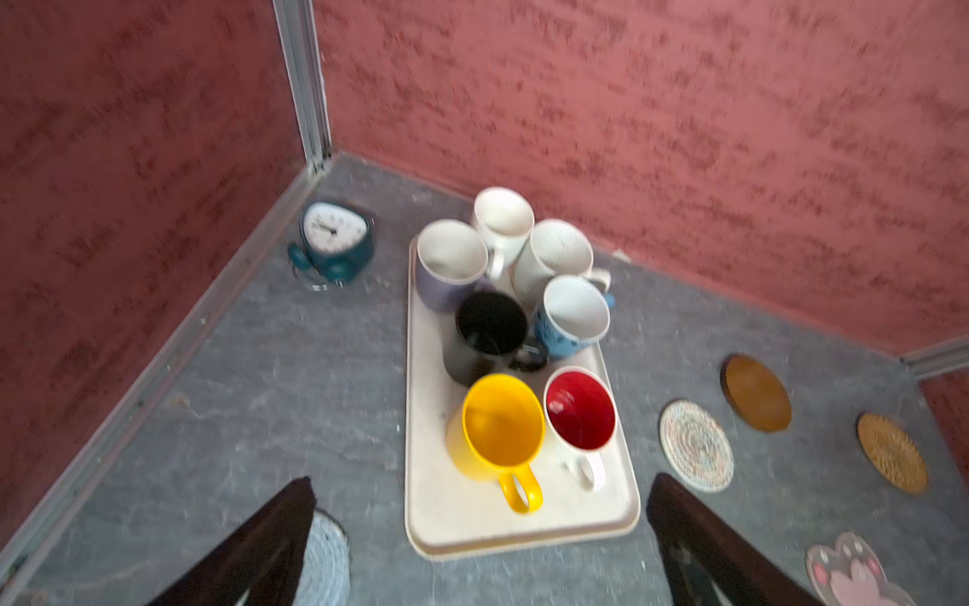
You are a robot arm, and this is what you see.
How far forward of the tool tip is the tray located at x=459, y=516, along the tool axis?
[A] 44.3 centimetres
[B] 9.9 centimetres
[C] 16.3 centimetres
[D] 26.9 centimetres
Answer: [C]
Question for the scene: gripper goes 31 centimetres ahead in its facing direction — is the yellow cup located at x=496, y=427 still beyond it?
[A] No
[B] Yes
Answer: [A]
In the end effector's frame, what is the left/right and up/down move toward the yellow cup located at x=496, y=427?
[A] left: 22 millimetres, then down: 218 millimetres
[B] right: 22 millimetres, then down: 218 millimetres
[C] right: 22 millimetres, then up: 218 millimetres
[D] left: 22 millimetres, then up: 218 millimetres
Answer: [B]
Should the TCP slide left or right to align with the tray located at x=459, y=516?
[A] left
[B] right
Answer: [A]
